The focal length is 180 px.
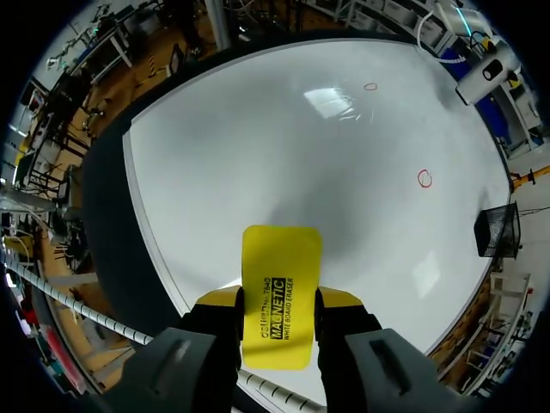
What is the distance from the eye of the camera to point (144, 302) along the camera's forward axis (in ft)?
0.532

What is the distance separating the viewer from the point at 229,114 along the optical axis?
197 millimetres

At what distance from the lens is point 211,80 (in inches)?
8.22

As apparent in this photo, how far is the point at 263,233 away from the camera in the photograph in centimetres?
10.3

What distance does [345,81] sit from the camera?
21.0 cm

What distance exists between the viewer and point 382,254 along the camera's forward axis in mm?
174

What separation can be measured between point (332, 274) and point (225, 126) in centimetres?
20.6

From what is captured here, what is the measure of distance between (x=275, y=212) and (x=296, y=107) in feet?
0.436

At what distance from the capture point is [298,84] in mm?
206

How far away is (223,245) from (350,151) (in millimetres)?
175

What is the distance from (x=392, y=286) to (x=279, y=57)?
1.205ft

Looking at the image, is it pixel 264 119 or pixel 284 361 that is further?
pixel 264 119

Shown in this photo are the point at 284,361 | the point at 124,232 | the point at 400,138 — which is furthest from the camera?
the point at 400,138

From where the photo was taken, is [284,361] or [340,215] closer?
[284,361]

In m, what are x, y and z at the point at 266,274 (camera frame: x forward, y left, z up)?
(0.097, 0.007, -0.036)

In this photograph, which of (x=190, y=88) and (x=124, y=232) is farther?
(x=190, y=88)

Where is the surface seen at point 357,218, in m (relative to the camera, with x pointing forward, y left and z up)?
(0.180, -0.083, -0.009)

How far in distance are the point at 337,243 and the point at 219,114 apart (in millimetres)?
207

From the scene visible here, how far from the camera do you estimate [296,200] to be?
18.2 centimetres

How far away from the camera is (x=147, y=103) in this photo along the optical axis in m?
0.206

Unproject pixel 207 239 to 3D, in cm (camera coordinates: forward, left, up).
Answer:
(17.5, 7.4, -3.0)

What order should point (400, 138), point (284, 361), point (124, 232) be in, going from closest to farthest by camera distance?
point (284, 361), point (124, 232), point (400, 138)

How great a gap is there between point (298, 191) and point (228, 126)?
0.115 m
